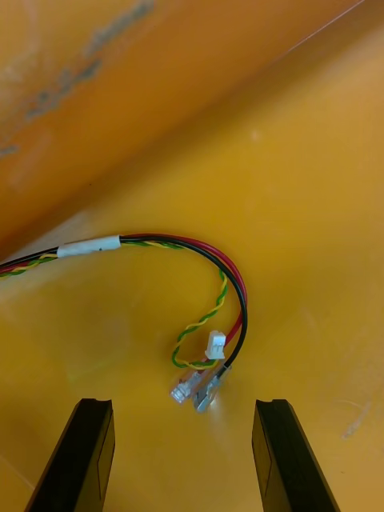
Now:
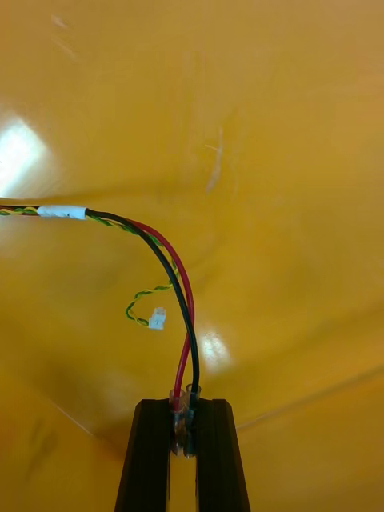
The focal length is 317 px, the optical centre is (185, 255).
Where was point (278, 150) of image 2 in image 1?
out of view
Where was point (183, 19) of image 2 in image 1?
[348, 313]
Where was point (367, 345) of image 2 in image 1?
out of view
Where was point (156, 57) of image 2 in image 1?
[314, 335]
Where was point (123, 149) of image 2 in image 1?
[261, 394]
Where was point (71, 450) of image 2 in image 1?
out of view
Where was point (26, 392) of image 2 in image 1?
out of view
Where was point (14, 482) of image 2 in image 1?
out of view
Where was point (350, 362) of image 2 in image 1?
out of view
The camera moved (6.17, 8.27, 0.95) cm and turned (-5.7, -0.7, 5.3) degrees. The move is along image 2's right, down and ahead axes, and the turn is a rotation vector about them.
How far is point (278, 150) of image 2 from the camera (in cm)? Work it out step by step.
In image 1: out of view, so can't triangulate
Depth: about 12.0 cm
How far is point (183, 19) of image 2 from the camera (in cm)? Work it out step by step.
In image 1: (348, 313)
Lens distortion: too large to triangulate
Depth: about 10.4 cm
